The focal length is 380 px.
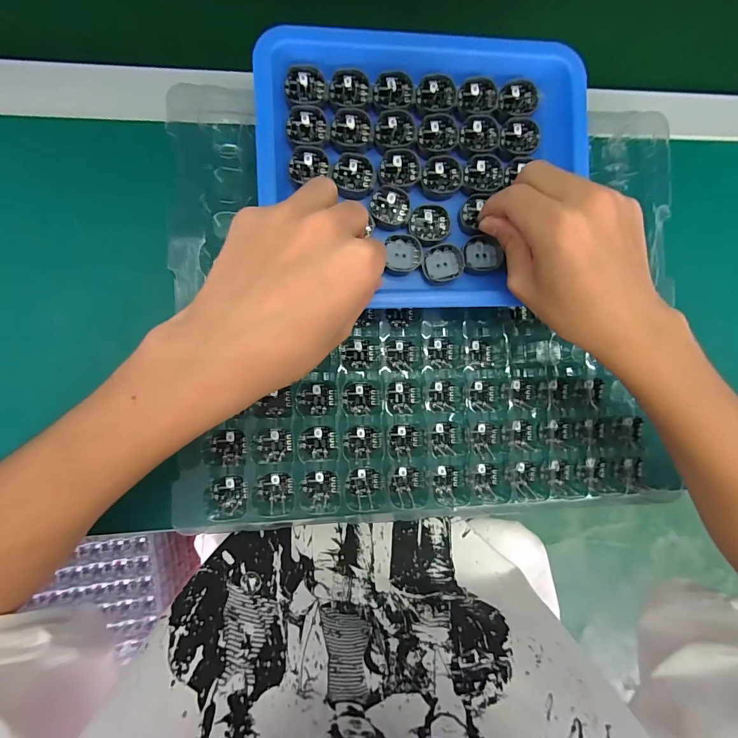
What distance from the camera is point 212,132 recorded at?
0.900 feet

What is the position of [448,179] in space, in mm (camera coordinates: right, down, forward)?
(55, -132, 262)

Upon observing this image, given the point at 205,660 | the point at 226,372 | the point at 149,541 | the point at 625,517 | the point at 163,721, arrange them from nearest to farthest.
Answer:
the point at 226,372 → the point at 163,721 → the point at 205,660 → the point at 149,541 → the point at 625,517

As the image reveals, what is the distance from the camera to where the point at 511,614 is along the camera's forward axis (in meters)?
0.299

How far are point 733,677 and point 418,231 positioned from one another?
336 millimetres

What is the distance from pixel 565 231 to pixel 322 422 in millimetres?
188

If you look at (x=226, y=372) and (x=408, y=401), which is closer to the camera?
(x=226, y=372)

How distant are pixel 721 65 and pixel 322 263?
58.5cm

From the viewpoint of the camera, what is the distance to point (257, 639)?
0.258 meters

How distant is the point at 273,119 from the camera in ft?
0.779

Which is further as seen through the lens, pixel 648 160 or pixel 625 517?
pixel 625 517

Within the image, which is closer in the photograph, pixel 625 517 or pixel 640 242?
pixel 640 242

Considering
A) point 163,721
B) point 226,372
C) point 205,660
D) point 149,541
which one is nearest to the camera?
point 226,372

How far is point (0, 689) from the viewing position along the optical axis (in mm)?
202

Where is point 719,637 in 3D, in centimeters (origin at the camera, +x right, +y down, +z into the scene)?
(22.6, 17.3, 24.3)

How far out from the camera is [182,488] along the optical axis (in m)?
0.248

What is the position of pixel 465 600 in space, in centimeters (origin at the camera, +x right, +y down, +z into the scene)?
(8.1, 19.4, 31.6)

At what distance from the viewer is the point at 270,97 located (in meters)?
0.234

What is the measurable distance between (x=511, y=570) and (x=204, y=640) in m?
0.271

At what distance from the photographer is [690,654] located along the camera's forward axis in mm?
247

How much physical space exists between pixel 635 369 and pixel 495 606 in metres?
0.223

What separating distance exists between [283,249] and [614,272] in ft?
0.567

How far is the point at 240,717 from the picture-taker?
215mm
